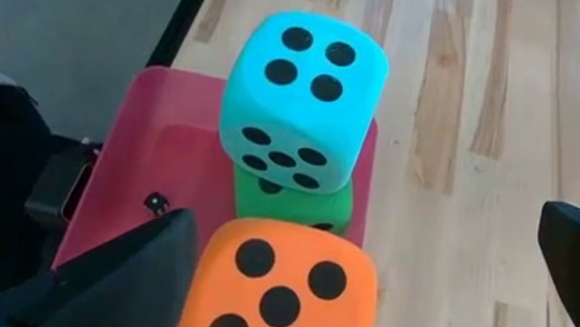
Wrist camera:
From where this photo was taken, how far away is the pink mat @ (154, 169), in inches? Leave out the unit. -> 15.1
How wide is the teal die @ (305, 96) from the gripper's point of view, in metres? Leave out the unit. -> 0.077
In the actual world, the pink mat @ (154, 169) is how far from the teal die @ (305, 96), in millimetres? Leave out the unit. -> 191
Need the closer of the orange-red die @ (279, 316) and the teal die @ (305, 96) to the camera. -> orange-red die
